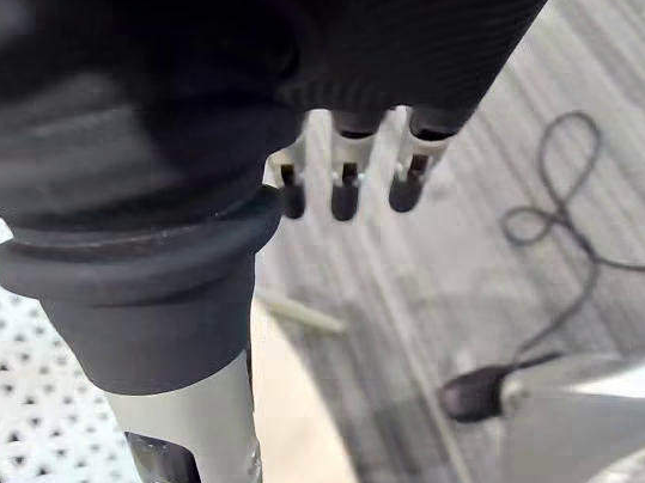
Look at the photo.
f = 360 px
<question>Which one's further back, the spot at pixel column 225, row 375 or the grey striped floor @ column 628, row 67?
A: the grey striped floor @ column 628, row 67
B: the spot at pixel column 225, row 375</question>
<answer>A</answer>
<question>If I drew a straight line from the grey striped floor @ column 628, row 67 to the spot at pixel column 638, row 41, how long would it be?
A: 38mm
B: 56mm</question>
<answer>B</answer>
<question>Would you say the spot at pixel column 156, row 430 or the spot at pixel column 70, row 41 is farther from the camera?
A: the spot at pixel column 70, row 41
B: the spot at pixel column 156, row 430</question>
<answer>B</answer>
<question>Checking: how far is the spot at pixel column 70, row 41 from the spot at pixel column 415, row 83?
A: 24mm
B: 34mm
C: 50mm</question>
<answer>C</answer>
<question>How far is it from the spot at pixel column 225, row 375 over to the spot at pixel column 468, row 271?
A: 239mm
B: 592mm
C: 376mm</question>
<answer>B</answer>
